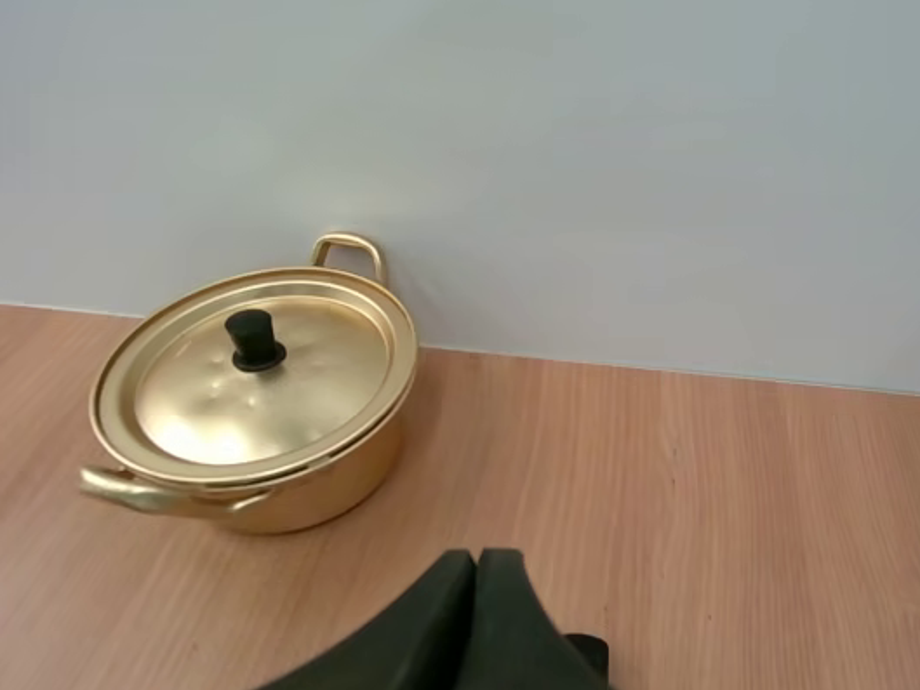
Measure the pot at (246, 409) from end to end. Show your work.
Actual size: about 17.1 cm
Edge pixels: (81, 485), (417, 337)
Size in pixels = sqrt((417 - 81)^2 + (485 - 337)^2) = 367 px
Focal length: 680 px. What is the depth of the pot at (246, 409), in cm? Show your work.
Distance = focal length * actual size / size in pixels = 680 * 17.1 / 367 = 31.7 cm
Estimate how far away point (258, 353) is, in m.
0.354
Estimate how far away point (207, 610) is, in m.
0.342
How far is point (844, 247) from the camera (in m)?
0.385
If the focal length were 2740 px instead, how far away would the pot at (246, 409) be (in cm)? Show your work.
Distance = focal length * actual size / size in pixels = 2740 * 17.1 / 367 = 127.7 cm
